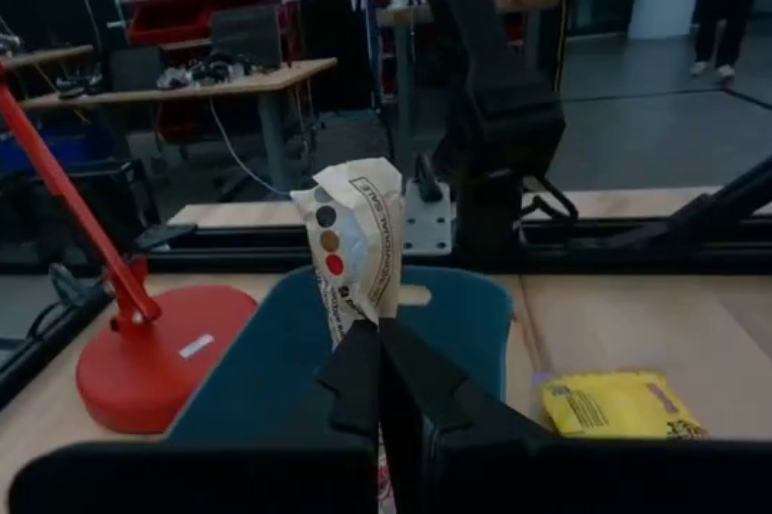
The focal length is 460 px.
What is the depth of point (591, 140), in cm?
307.3
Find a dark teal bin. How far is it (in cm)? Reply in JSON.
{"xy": [245, 399], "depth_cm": 25.3}
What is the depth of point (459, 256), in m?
0.418
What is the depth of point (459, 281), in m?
0.282
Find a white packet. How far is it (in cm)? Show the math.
Pixel: (349, 209)
Opposite edges: (314, 261), (402, 236)
Size in pixels = √((402 − 314)² + (261 − 236)²) = 91 px
True size ≈ 2.2 cm
Depth = focal length × true size ÷ size in pixels = 460 × 2.2 ÷ 91 = 11.1 cm
